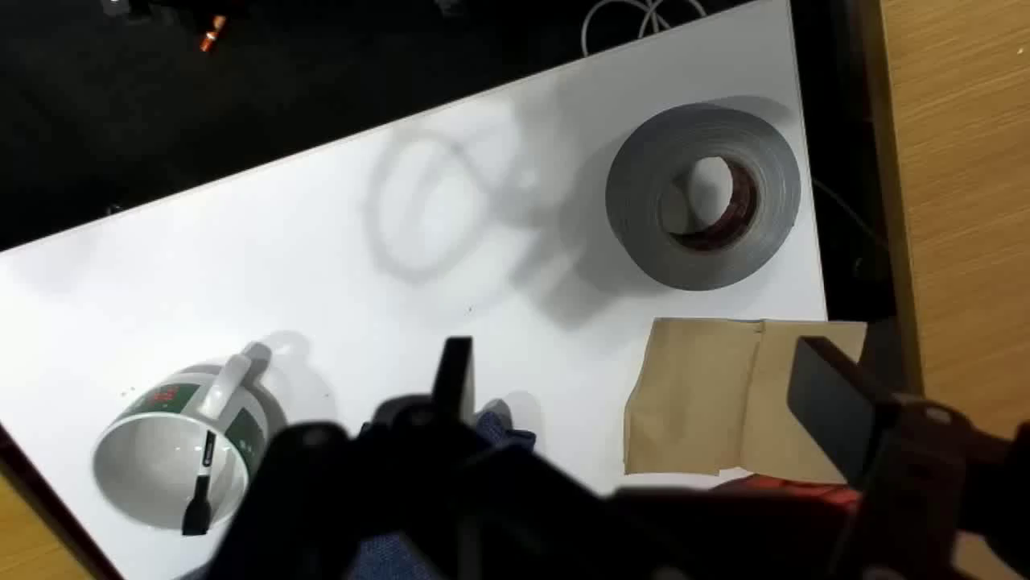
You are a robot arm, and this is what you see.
The width across the grey tape roll @ (702, 266) works out to 149 mm.
The range from the camera to the grey tape roll @ (702, 266) is 497 mm.
